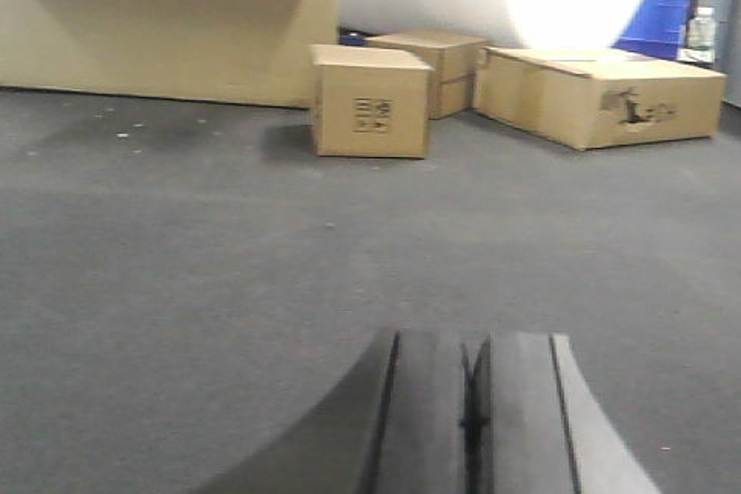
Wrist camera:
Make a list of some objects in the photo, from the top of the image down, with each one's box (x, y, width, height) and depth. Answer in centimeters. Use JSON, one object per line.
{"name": "small brown cardboard box", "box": [369, 29, 120, 89], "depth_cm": 99.0}
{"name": "small brown cardboard box", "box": [311, 45, 121, 114], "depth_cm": 76.7}
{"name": "large cardboard box", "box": [475, 48, 251, 103], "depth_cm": 89.8}

